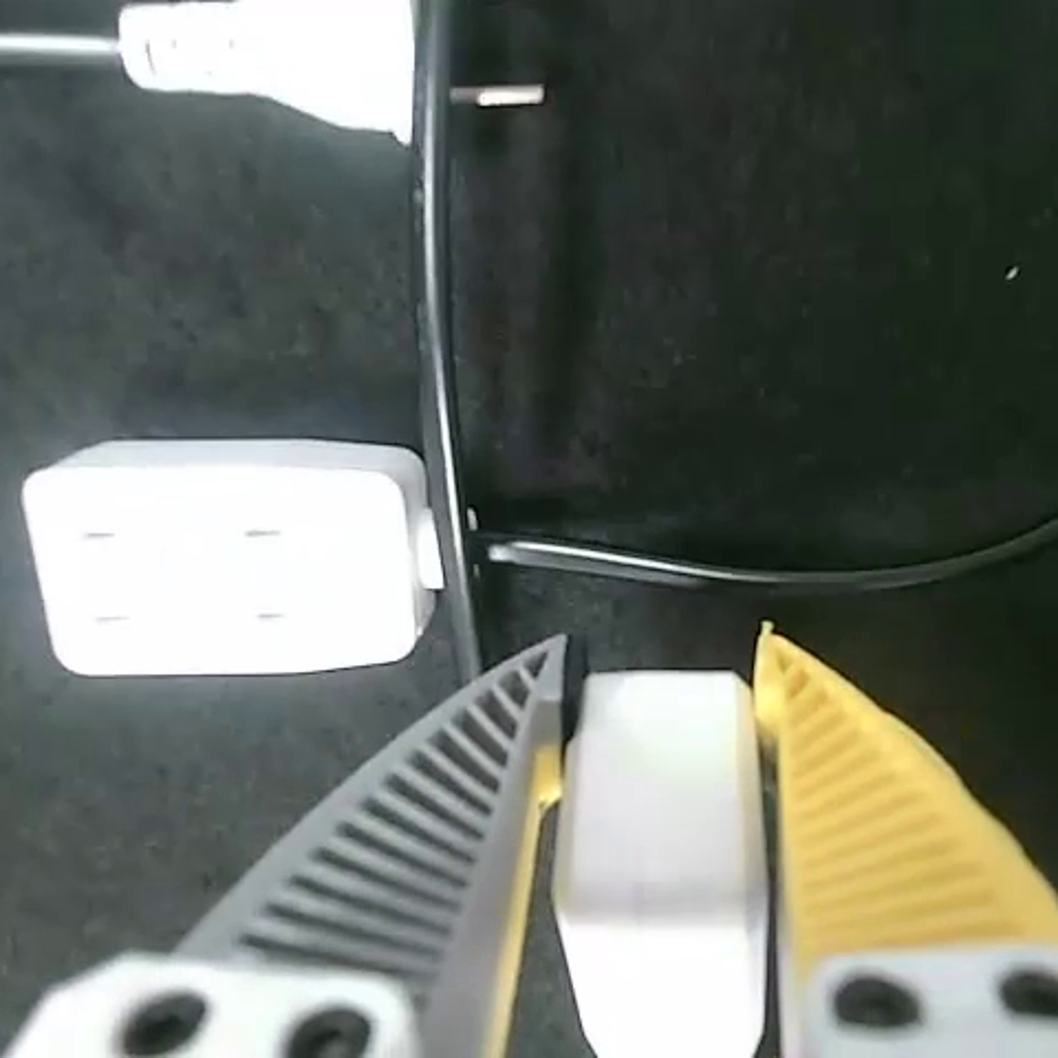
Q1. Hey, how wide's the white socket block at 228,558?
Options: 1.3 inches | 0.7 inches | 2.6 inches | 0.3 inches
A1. 1.3 inches

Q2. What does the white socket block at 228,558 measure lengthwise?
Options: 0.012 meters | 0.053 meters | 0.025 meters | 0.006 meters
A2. 0.053 meters

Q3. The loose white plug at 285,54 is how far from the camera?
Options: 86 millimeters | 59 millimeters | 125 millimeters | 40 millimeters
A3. 125 millimeters

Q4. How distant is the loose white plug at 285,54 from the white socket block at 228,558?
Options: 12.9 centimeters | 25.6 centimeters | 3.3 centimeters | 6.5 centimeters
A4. 6.5 centimeters

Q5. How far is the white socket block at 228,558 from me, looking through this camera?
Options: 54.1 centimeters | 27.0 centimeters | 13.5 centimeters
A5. 13.5 centimeters

